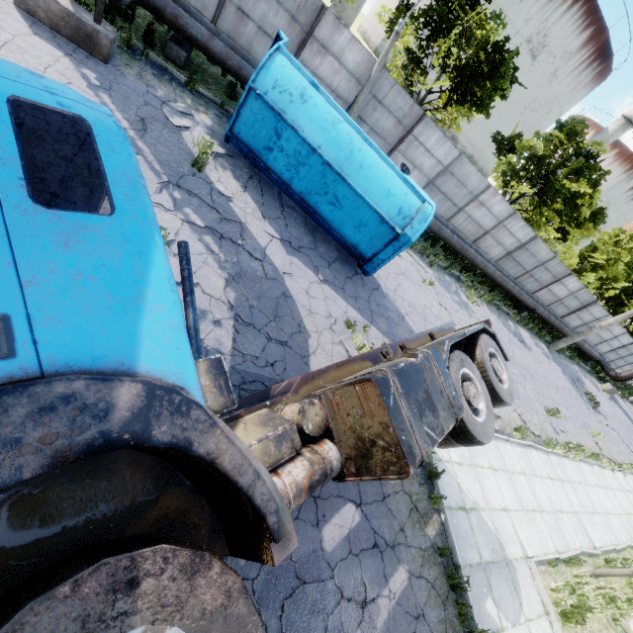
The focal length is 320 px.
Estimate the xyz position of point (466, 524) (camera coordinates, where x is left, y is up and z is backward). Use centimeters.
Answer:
(-332, -461, -701)

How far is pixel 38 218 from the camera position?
4.60 feet

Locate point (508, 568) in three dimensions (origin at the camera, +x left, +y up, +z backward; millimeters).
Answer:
(-4335, -5673, -7133)

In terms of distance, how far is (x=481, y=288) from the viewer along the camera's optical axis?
60.0 feet

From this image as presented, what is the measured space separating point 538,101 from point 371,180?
90185 mm

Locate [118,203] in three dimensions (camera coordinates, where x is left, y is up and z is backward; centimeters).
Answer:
(106, 60, -169)

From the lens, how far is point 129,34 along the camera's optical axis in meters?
9.10

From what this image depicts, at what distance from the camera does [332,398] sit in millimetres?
2816

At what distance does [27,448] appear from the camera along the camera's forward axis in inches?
42.4

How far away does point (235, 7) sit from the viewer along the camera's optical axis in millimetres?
11016

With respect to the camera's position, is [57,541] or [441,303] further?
[441,303]

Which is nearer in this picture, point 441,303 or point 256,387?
point 256,387

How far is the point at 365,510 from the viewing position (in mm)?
5543

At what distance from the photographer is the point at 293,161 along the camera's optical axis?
8.27 meters

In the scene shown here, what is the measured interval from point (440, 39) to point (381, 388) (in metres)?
20.0

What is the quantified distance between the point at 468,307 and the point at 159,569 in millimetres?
16546

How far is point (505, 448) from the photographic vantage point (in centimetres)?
1013

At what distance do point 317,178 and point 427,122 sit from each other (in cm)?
946

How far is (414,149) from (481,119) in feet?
246

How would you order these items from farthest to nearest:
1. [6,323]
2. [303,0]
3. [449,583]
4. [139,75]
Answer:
[303,0]
[139,75]
[449,583]
[6,323]

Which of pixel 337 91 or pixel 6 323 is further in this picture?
pixel 337 91

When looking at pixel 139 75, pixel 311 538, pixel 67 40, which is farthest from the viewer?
pixel 139 75

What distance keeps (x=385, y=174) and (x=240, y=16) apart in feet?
28.6
